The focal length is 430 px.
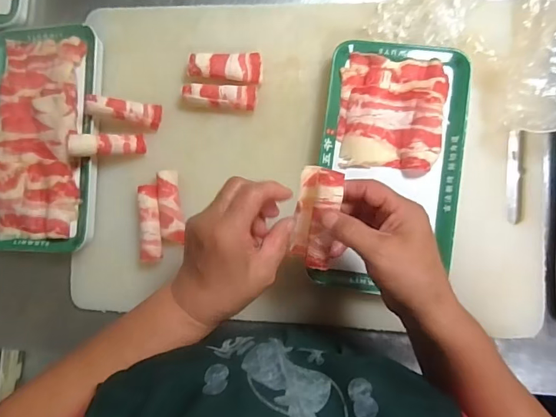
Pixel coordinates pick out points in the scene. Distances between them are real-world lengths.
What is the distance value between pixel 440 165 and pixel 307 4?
0.227 m

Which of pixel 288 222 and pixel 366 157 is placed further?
pixel 366 157

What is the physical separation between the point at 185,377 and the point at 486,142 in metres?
0.378

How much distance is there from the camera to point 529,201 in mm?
462

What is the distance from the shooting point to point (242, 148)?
461mm

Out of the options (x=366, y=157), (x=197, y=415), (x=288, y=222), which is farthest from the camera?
(x=366, y=157)

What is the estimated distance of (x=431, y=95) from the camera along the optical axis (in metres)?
0.425

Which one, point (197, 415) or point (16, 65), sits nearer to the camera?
point (197, 415)

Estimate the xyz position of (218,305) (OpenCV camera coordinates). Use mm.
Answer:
(-44, 70, 312)

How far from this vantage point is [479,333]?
31.9cm

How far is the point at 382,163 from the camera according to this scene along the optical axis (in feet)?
1.443

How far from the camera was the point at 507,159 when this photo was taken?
0.473 metres

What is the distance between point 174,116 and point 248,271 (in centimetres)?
23.3

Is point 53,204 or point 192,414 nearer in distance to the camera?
point 192,414

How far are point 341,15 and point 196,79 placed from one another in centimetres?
17.3

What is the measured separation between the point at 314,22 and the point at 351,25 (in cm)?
4.0

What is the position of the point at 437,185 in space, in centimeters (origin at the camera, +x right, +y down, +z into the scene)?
(15.7, -2.3, 44.1)

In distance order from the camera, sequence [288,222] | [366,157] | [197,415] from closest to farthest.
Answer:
[197,415], [288,222], [366,157]

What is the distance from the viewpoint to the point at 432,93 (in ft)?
1.397

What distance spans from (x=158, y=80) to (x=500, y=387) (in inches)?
16.70

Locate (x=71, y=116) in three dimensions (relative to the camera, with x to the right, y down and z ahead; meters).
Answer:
(-0.221, -0.099, 0.449)

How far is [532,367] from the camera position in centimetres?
46.5

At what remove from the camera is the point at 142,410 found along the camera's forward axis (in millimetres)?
241
